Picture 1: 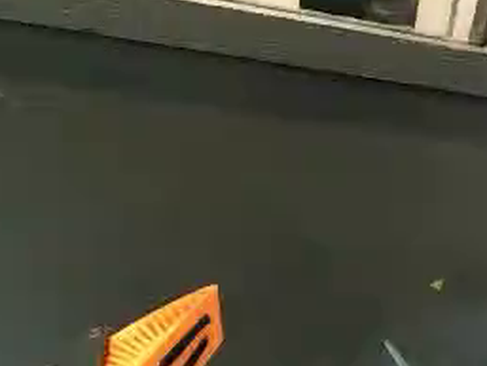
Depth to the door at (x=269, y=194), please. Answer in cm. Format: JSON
{"answer_cm": 23.9}
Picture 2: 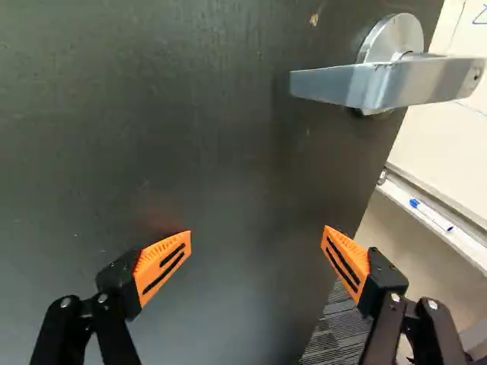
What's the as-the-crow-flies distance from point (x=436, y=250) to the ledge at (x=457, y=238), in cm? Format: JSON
{"answer_cm": 25.3}
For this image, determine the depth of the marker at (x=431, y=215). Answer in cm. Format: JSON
{"answer_cm": 47.3}
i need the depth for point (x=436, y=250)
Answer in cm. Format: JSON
{"answer_cm": 60.1}
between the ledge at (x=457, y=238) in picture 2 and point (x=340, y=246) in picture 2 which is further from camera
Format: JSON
{"answer": "ledge at (x=457, y=238) in picture 2"}
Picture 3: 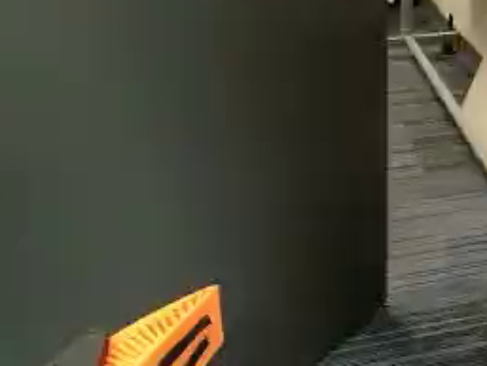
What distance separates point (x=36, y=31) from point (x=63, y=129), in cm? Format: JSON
{"answer_cm": 10.0}
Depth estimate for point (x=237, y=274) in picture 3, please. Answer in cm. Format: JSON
{"answer_cm": 78.9}
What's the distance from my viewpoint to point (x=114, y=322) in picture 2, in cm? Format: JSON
{"answer_cm": 8.9}
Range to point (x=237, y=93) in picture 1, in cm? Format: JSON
{"answer_cm": 22.4}
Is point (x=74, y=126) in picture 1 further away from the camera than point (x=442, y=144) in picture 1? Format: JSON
{"answer": true}
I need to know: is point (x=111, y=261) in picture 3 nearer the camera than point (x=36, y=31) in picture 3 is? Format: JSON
{"answer": false}
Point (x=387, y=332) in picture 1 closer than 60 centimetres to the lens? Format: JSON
{"answer": true}
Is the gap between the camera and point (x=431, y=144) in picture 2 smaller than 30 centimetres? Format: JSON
{"answer": false}
